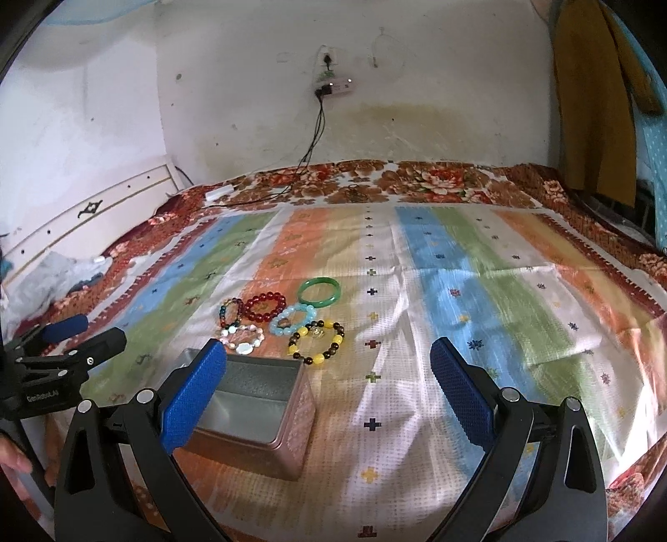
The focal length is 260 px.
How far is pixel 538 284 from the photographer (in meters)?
0.359

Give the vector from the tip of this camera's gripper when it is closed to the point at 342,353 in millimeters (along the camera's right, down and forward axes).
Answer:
(12, 62, 176)

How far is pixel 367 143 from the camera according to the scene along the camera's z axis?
1018 millimetres

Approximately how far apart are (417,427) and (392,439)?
28 mm

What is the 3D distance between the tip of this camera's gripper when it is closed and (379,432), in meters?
0.137

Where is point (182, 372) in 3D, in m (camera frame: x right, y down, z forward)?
(-0.056, 0.037, 0.078)

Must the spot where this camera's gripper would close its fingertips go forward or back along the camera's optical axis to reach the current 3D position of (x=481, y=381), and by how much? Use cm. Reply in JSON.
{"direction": "back", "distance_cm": 5.6}

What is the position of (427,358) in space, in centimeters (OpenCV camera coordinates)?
(11.3, 10.1, 27.8)

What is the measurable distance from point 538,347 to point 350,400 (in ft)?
0.841

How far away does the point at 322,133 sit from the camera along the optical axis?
1019 mm

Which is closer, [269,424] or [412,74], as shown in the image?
[269,424]

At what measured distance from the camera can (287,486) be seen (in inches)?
6.20

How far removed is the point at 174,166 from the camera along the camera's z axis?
115.6 cm

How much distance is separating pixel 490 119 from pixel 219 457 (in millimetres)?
1366

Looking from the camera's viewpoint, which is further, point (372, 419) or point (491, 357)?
point (491, 357)

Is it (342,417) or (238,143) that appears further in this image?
(238,143)

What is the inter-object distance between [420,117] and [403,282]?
89.2 centimetres

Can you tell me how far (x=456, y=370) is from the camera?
3.32 inches

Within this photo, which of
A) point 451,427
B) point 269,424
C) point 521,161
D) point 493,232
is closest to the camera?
point 451,427

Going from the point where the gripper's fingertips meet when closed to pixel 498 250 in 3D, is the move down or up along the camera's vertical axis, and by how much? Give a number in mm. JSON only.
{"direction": "up", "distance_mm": 88}

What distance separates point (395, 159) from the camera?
1037 mm

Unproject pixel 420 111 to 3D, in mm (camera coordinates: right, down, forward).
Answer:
(382, -699, 897)

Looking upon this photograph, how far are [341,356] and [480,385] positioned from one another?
240mm

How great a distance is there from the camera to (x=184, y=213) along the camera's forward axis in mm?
943

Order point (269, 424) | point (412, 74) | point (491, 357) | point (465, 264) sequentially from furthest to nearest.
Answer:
point (412, 74), point (465, 264), point (491, 357), point (269, 424)

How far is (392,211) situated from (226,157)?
912 mm

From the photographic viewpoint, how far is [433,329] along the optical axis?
320 millimetres
